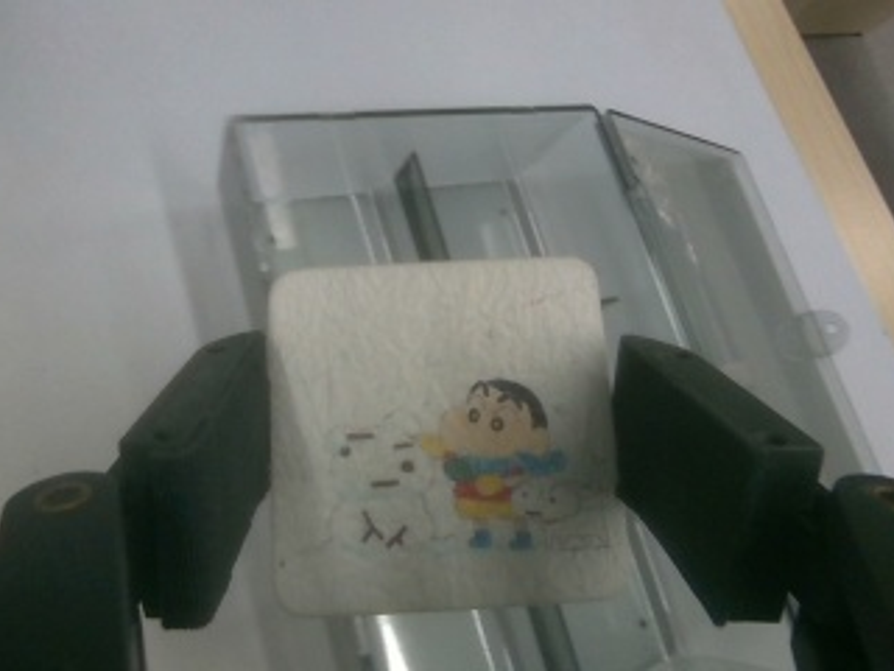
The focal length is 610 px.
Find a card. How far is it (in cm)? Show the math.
Location: (448, 510)
Edges: (435, 263), (454, 609)
Apparent size = √((454 − 435)² + (609 − 263)²) = 347 px
Real size ≈ 5.2 cm
Distance = focal length × real size / apparent size = 610 × 5.2 / 347 = 9.1 cm
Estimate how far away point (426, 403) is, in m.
0.09
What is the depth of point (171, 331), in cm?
18.2
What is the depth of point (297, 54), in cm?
22.5
